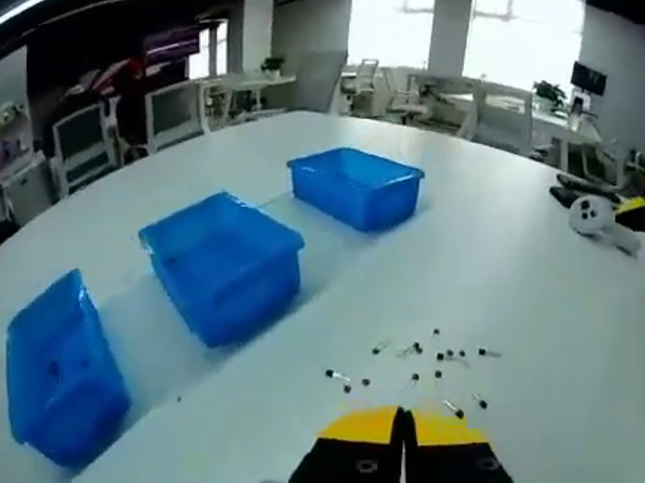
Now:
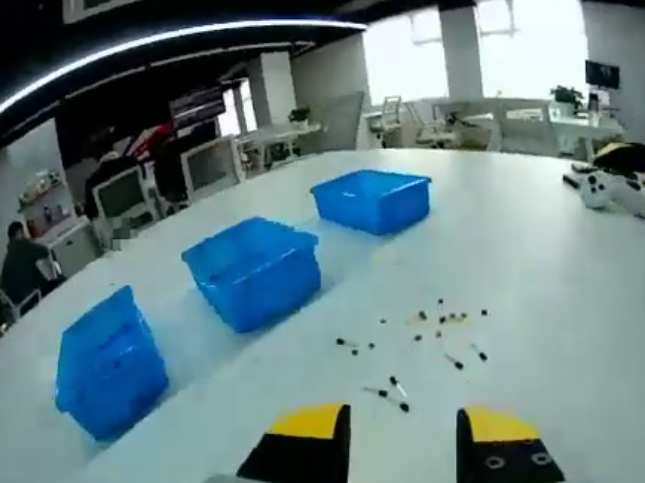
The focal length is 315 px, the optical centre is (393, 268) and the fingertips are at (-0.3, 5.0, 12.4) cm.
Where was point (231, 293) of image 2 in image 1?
[199, 301]
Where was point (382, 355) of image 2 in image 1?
[379, 395]
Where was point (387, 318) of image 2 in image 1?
[380, 348]
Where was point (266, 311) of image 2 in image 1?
[239, 323]
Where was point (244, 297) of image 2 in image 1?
[214, 306]
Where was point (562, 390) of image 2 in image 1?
[553, 442]
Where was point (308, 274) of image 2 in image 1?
[288, 280]
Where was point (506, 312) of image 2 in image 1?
[501, 352]
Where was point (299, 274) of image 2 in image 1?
[278, 281]
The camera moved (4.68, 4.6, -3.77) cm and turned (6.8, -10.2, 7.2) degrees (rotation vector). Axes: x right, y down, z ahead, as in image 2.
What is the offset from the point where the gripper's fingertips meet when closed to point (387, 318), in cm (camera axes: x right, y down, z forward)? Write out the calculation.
Same point in image 1: (380, 348)
Lens distortion: small
Without the rotation = (380, 348) rotated by (-6.8, 10.2, -7.2) degrees = (450, 388)
Parallax in y = 388 − 318 = 70 px
Pixels from centre = 388 − 268 = 120 px
Depth = (focal length × move down − pixels from centre × move ahead) ÷ parallax = (315 × 4.6 − 120 × (-3.77)) ÷ 70 = (1449 − (-452.4)) ÷ 70 = 1901.4 ÷ 70 = 27.2 cm
Right of the camera = (x − centre x) × depth ÷ focal length = (387 − 393) × 27.2 ÷ 315 = -0.5 cm
Down from the camera = (y − centre y) × depth ÷ focal length = (318 − 268) × 27.2 ÷ 315 = 4.3 cm
From the fingertips = (right, down, depth) − fingertips = (-0.5, 4.3, 27.2) − (-0.3, 5.0, 12.4) = (-0.2, -0.7, 14.8) cm
Between the fingers? no
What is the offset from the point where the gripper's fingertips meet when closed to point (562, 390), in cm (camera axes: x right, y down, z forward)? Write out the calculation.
Same point in image 1: (553, 442)
Lens distortion: too large to triangulate
Depth ≈ 17.9 cm
Right of the camera ≈ 11.4 cm
Down from the camera ≈ 8.2 cm
From the fingertips = (right, down, depth) − fingertips = (11.4, 8.2, 17.9) − (-0.3, 5.0, 12.4) = (11.7, 3.2, 5.5) cm
Between the fingers? no
